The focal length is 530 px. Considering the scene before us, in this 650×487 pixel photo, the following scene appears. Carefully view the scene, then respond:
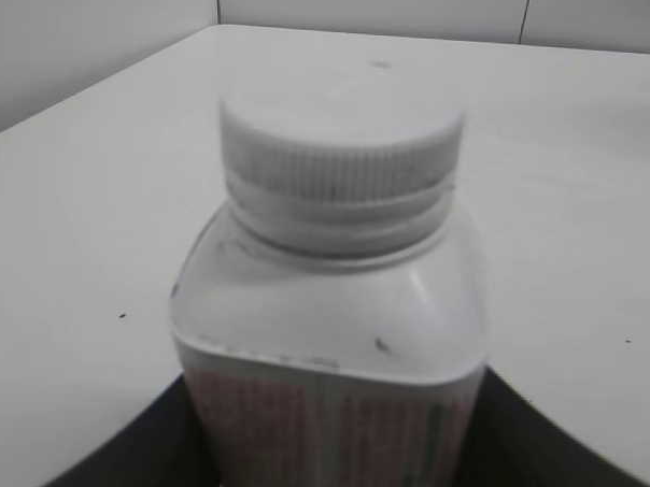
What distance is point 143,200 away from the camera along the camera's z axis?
13.36 inches

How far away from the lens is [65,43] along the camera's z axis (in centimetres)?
53.0

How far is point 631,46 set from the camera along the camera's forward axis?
0.671 m

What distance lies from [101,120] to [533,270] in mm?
374

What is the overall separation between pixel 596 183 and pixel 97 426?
0.316 metres

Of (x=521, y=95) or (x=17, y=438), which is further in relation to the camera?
(x=521, y=95)

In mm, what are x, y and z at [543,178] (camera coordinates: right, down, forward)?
(145, -43, 352)

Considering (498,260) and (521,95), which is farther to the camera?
(521,95)

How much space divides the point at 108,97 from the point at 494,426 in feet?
1.703

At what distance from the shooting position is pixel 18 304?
25.7cm

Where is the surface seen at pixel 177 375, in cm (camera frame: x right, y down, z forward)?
(-6.0, 5.4, 21.8)

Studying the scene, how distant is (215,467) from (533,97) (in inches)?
18.59

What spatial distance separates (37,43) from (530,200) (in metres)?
0.461

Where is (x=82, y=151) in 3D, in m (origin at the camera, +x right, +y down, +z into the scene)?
(-0.187, -0.071, 0.408)

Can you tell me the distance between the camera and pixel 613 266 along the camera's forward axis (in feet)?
0.890

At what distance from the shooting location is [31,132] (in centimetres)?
44.4

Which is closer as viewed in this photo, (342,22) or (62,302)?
(62,302)

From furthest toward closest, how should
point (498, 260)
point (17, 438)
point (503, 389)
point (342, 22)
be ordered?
1. point (342, 22)
2. point (498, 260)
3. point (17, 438)
4. point (503, 389)

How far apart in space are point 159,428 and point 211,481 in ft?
0.075

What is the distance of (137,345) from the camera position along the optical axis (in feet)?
0.764

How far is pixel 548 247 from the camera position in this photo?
28.7 centimetres

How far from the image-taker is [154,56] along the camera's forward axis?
2.087 feet

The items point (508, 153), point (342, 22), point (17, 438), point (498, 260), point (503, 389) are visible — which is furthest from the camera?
point (342, 22)
